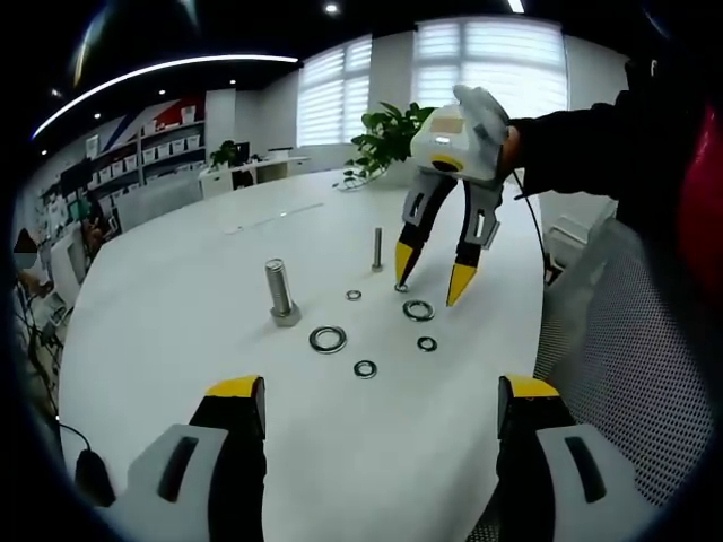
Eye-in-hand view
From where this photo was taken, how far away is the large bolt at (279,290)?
about 21.6 cm

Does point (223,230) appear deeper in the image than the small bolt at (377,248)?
yes

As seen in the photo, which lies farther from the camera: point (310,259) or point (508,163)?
point (310,259)

